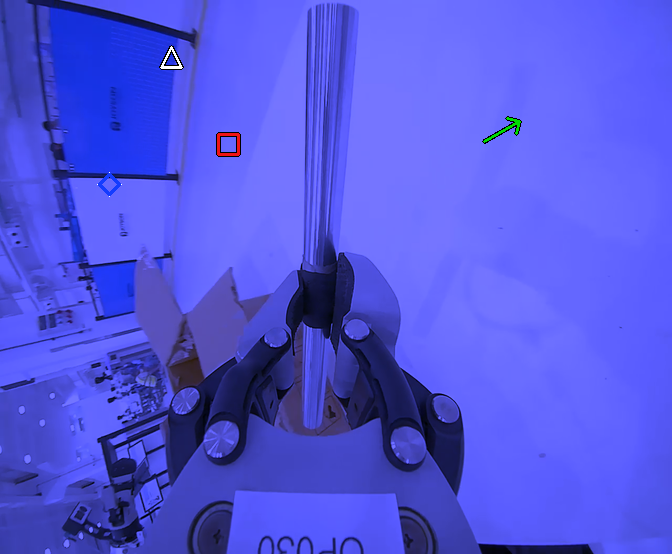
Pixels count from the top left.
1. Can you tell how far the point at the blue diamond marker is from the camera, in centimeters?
265.0
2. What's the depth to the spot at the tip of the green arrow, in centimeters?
16.5
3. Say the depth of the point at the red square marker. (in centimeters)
194.3
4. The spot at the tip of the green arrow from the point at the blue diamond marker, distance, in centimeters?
354.9
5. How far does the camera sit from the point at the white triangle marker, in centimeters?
213.0
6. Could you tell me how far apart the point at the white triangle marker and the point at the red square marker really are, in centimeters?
110.1
